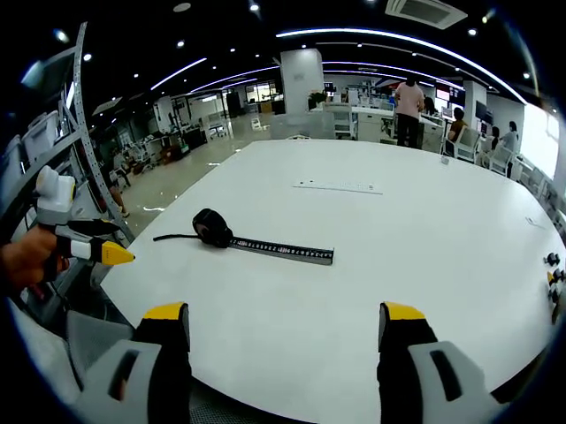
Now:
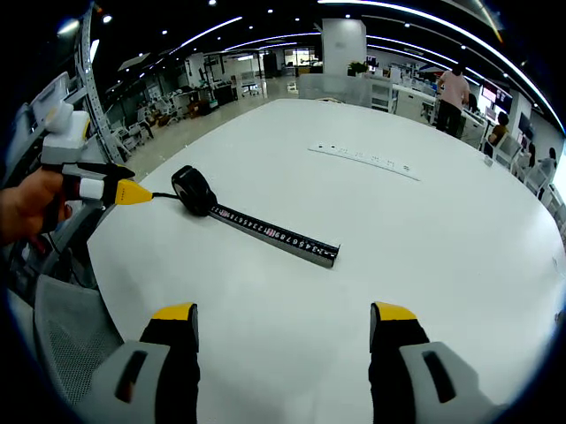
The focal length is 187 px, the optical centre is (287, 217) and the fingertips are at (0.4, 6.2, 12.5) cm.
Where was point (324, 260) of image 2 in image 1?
[325, 260]
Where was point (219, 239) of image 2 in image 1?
[240, 263]
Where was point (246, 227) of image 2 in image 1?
[262, 250]
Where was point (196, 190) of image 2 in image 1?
[217, 228]
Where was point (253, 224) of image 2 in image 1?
[268, 247]
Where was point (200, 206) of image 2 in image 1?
[220, 240]
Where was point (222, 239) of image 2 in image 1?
[242, 262]
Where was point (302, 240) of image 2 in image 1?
[307, 250]
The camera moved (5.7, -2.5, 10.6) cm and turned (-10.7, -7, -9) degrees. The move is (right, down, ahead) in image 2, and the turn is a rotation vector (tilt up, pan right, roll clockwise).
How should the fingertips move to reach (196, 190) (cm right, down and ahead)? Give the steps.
Same point in image 1: (217, 228)
Lens distortion: too large to triangulate
Depth: about 29.0 cm
Right of the camera: about -15.4 cm
Down from the camera: about -4.6 cm
From the fingertips = (right, down, depth) - fingertips = (-15.4, -4.6, 29.0) - (0.4, 6.2, 12.5) = (-15.8, -10.8, 16.5) cm
Would closing now pinch that exact spot? no
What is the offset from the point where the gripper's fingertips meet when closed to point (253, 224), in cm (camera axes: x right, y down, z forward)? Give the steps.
Same point in image 1: (268, 247)
Lens distortion: small
Without the rotation = (268, 247) rotated by (10.7, 7, 9) degrees = (289, 210)
Shift in x = 289 - 253 = 36 px
Pixels from centre = 289 - 287 = 2 px
Depth = (focal length * move right - pixels from centre * move ahead) / shift = (187 * 5.7 - 2 * 10.6) / 36 = (1065.9 - 21.2) / 36 = 1044.7 / 36 = 29.0 cm
Right of the camera = (x - centre x) * depth / focal length = (253 - 287) * 29.0 / 187 = -5.3 cm
Down from the camera = (y - centre y) * depth / focal length = (224 - 217) * 29.0 / 187 = 1.1 cm
From the fingertips = (right, down, depth) - fingertips = (-5.3, 1.1, 29.0) - (0.4, 6.2, 12.5) = (-5.7, -5.1, 16.5) cm
Would closing now pinch that exact spot? no
